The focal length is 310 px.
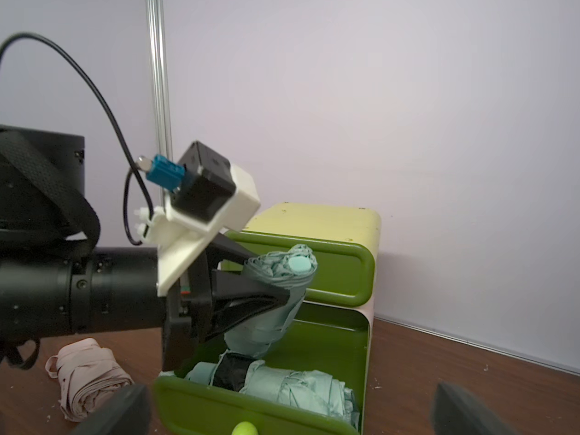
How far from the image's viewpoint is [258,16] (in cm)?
70.4

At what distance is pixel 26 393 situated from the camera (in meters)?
0.427

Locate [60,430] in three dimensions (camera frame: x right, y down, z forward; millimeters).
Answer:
(-295, 254, 371)

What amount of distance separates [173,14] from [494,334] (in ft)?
3.322

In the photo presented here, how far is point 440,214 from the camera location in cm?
59.6

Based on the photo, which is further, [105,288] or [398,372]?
[398,372]

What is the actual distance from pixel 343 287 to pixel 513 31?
1.547ft

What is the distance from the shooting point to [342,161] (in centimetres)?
66.7

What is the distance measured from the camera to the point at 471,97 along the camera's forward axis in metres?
0.547

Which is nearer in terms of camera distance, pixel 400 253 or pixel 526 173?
pixel 526 173

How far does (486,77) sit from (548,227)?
24.9 centimetres

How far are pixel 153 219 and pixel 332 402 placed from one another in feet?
0.699

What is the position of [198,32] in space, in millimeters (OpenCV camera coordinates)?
(-237, -442, 794)

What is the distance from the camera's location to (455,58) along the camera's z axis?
54.8cm

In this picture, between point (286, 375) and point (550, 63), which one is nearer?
point (286, 375)

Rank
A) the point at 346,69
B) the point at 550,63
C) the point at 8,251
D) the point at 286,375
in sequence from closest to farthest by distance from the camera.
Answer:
the point at 8,251
the point at 286,375
the point at 550,63
the point at 346,69

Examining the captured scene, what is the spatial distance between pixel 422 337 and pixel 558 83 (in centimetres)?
44.9

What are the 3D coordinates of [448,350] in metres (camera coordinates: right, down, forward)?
(0.289, 0.229, 0.581)

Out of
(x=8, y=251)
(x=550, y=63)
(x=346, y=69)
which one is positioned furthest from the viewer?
(x=346, y=69)

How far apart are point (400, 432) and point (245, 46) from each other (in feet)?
2.481

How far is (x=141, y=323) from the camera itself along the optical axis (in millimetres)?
211

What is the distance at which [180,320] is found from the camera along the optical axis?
0.197 meters

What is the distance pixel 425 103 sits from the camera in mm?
580
